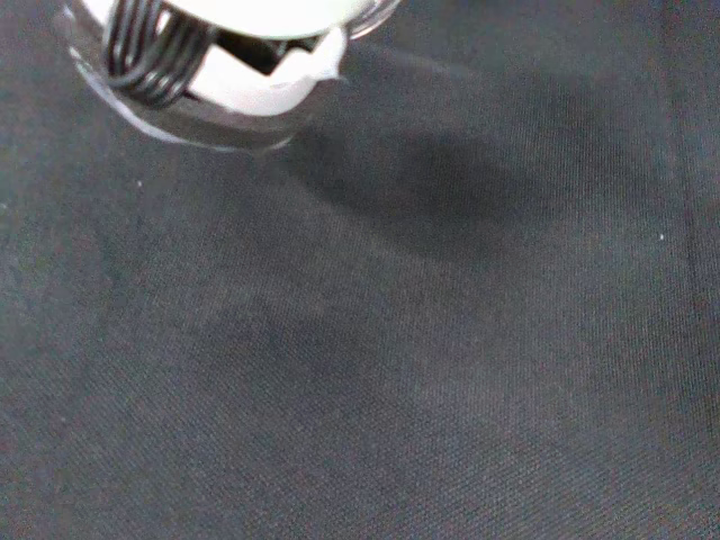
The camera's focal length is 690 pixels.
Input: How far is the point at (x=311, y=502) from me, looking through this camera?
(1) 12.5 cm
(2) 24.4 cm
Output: (1)
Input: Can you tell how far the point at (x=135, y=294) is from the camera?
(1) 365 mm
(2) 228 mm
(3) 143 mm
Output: (3)
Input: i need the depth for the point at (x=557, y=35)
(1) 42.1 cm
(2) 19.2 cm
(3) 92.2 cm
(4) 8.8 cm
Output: (2)
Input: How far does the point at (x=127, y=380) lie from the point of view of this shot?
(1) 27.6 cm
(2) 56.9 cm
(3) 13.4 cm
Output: (3)
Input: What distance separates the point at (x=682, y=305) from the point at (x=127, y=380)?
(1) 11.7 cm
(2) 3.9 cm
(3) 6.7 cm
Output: (1)
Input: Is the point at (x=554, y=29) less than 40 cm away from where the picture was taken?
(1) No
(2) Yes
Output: (2)
